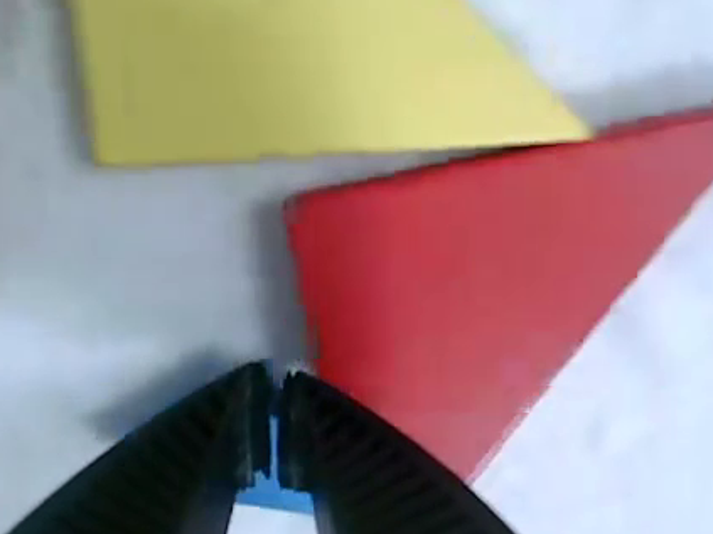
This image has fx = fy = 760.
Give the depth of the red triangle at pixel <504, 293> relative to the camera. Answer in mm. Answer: 123mm.
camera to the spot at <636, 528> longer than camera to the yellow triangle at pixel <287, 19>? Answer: Yes.
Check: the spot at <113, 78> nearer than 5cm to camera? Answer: No.
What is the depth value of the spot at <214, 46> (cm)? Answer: 10.5cm.
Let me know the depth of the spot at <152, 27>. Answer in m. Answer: 0.103m.
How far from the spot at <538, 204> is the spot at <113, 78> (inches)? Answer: 2.6in.
